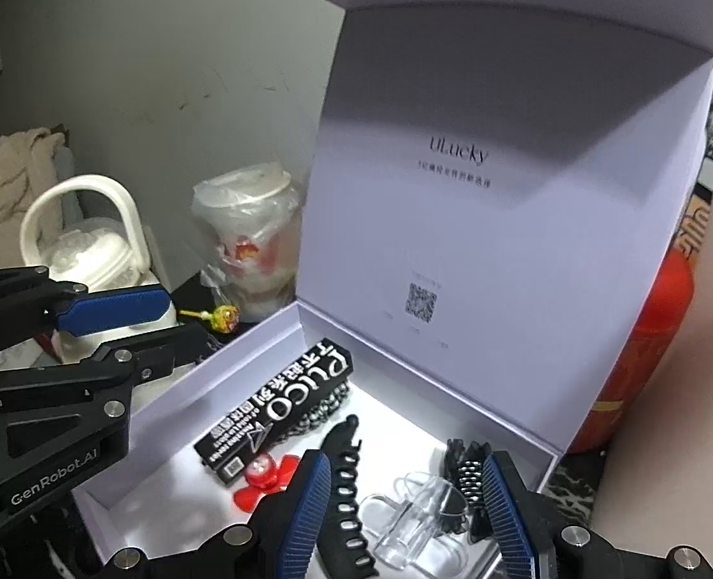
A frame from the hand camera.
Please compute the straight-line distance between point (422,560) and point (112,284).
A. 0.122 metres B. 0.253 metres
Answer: B
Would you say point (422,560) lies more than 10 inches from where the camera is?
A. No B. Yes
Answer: A
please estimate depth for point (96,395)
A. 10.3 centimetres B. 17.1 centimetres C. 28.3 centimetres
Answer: A
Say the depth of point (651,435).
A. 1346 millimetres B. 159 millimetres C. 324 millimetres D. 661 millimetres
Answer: B
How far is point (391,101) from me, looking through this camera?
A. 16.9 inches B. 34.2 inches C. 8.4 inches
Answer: C
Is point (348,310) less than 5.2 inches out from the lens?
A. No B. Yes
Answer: A
